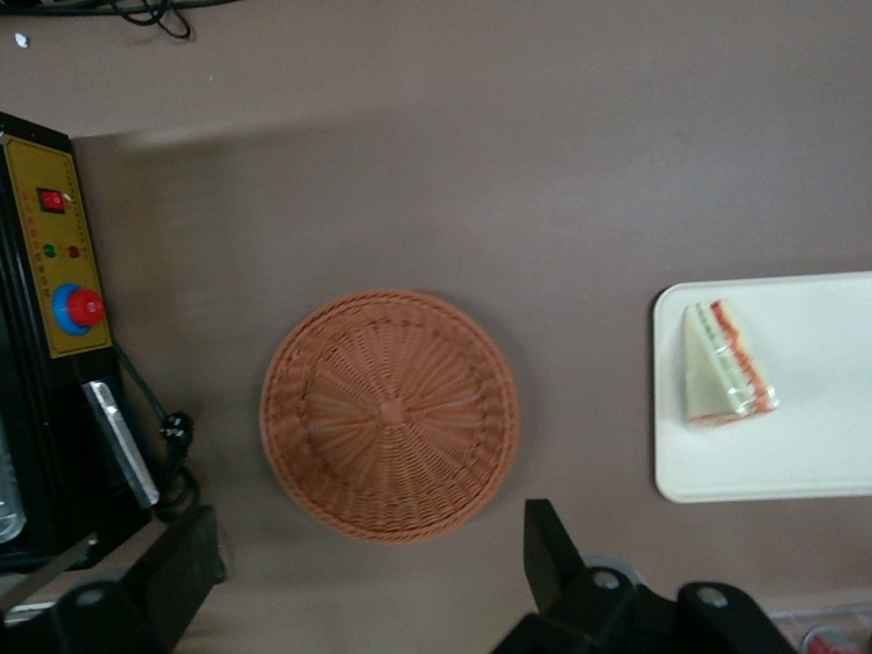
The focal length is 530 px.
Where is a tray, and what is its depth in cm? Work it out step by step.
Location: (807, 323)
Opposite edges: (763, 279), (763, 497)
Size in pixels = 497 - 279 = 218 px
Actual size ≈ 26.4 cm
Depth = focal length * actual size / size in pixels = 530 * 26.4 / 218 = 64.2 cm
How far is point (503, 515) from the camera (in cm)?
65.8
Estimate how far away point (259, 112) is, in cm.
62.2
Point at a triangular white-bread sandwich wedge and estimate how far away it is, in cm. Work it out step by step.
Location: (728, 388)
Opposite edges: (704, 302), (734, 420)
Size in pixels = sqrt((734 - 704)^2 + (420 - 302)^2) = 122 px
Actual size ≈ 13.8 cm
Depth = focal length * actual size / size in pixels = 530 * 13.8 / 122 = 60.0 cm
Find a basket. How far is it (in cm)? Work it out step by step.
Location: (388, 401)
Opposite edges: (300, 325), (482, 508)
Size in pixels = sqrt((482 - 300)^2 + (508 - 325)^2) = 258 px
Actual size ≈ 29.4 cm
Depth = focal length * actual size / size in pixels = 530 * 29.4 / 258 = 60.4 cm
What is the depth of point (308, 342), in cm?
61.0
